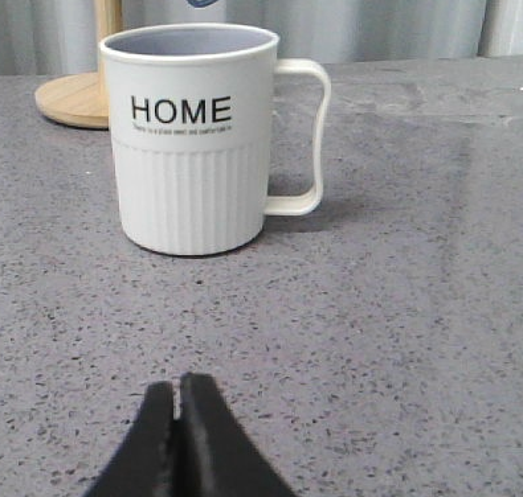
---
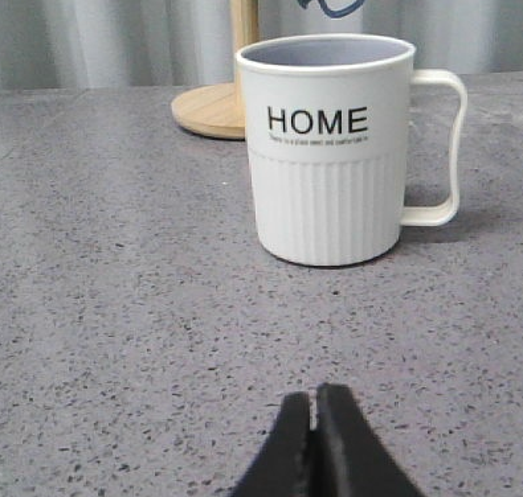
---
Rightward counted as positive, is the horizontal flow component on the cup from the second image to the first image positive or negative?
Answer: negative
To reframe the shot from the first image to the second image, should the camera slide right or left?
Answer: left
